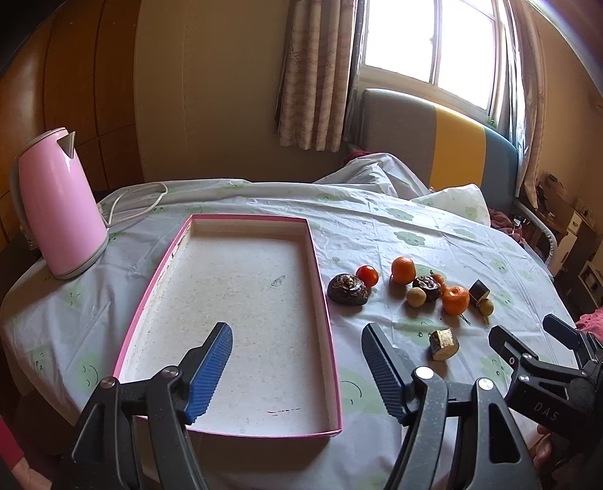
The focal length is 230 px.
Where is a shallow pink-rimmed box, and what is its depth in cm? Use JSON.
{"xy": [320, 302], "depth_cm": 23.5}
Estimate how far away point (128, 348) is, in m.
0.161
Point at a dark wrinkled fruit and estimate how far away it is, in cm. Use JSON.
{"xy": [348, 289], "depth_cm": 25.5}
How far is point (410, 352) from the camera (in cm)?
21.7
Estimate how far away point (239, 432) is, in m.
0.144
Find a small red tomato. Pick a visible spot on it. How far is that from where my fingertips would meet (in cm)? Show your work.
Where the fingertips would meet: at (296, 323), depth ≈ 13.1 cm
Small red tomato: at (368, 275), depth ≈ 28.2 cm
Ahead = object depth - fingertip depth = 28.2 - 13.1 = 15.1 cm
Right of the fingertips ≈ 9.0 cm
Down from the fingertips ≈ -1.9 cm
Straight-line distance = √(ahead² + right² + down²) = √(15.1² + 9.0² + (-1.9)²) = 17.7 cm
